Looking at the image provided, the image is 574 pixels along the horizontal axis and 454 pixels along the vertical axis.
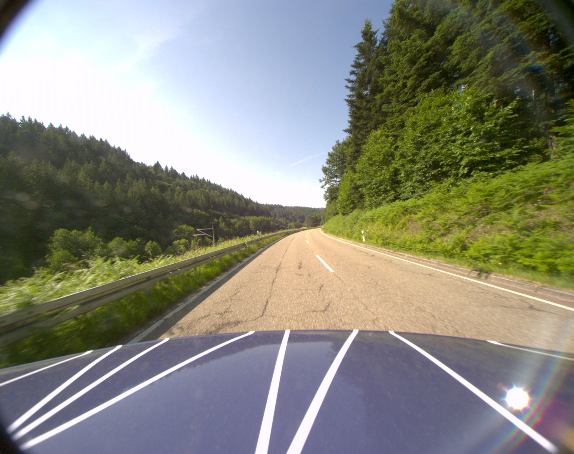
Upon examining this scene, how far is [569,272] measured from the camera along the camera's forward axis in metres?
4.15

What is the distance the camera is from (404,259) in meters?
9.57

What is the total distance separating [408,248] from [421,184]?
7762 millimetres

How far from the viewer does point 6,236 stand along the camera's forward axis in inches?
2892

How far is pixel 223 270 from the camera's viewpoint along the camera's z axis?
7.49 metres

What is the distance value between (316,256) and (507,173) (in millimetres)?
10866

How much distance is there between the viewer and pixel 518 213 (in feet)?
20.2

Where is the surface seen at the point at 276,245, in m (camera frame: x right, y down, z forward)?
(-1.05, 1.46, 18.66)

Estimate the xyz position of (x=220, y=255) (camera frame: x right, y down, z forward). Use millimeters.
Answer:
(-2681, 1016, 7996)

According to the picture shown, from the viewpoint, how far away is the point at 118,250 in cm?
7626

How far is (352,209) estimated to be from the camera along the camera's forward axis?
4066 centimetres

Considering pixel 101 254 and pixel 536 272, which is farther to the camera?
pixel 101 254

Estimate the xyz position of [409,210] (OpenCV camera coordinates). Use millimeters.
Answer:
(8508, -1278, 14090)

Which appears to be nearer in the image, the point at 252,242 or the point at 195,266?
the point at 195,266

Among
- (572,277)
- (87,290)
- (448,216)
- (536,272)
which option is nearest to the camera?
(87,290)

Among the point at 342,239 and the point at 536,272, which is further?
the point at 342,239

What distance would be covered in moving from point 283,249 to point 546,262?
474 inches

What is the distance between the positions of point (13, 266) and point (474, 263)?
104 meters

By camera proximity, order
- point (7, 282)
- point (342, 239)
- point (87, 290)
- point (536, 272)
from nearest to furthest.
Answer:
point (87, 290) → point (536, 272) → point (342, 239) → point (7, 282)

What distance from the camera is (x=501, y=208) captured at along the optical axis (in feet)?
21.7

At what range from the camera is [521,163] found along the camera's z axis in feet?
32.7

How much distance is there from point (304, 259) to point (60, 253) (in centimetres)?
8595

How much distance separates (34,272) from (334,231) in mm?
87762
